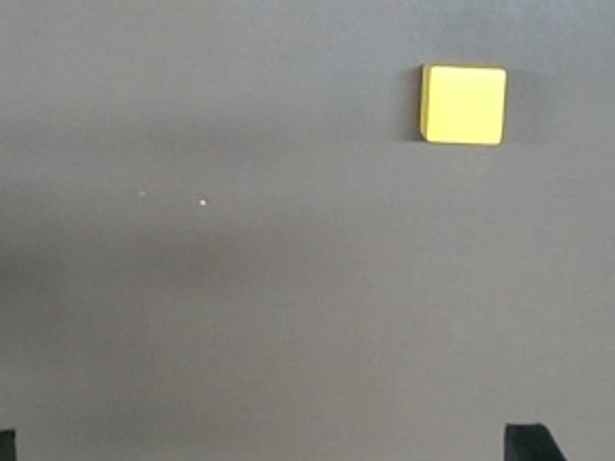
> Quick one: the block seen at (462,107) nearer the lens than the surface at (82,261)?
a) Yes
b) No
a)
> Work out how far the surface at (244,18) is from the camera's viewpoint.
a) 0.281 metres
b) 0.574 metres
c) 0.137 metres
b)
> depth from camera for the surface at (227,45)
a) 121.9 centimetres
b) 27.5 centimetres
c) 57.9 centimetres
c)
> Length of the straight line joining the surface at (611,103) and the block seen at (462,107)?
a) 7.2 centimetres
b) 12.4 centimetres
b)
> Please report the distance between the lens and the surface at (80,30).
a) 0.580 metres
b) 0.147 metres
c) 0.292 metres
a)
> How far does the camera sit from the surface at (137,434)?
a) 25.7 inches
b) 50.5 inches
a)
